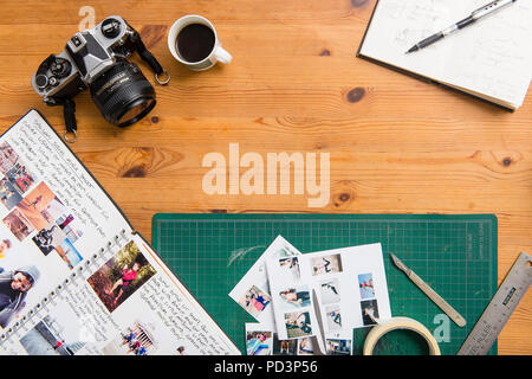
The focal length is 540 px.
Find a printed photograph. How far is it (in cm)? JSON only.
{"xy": [121, 276], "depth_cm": 72.0}
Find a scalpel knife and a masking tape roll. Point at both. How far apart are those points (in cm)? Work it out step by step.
Scalpel knife: at (429, 293), depth ≈ 71.4 cm
Masking tape roll: at (400, 326), depth ≈ 67.4 cm
Offset in the image plane ≈ 5.9 cm
Depth offset = 71.4 - 67.4 = 4.0 cm
Total distance = √(offset in the image plane² + depth offset²) = √(5.9² + 4.0²) = 7.1 cm
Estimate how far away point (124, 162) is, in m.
0.731
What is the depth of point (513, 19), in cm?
70.2
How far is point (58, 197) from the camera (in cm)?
72.7
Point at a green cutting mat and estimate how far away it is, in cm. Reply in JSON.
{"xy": [399, 235], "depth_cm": 72.0}
